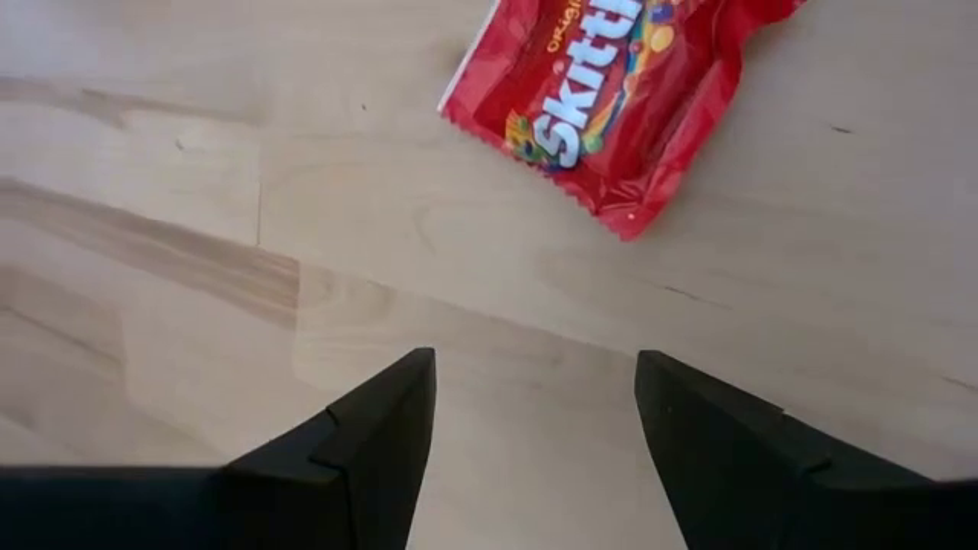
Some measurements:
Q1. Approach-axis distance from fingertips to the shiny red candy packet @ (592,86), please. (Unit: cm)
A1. 3.3

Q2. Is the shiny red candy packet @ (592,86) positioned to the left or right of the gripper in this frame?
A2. right

